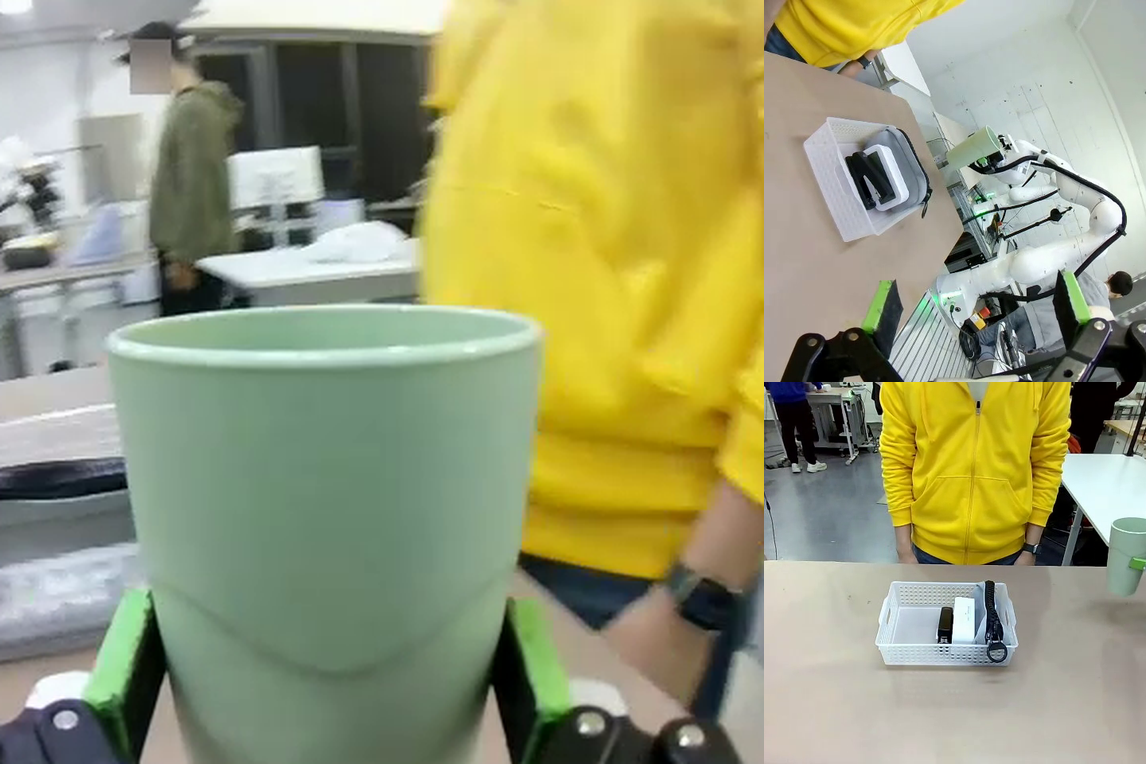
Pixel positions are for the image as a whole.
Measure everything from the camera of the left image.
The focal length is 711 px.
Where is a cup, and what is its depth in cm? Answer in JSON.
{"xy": [325, 542], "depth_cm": 9.6}
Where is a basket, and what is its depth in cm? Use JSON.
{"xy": [32, 592], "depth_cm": 41.3}
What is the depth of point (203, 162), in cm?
224.1
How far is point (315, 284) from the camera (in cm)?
185.7
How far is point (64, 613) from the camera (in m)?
0.43
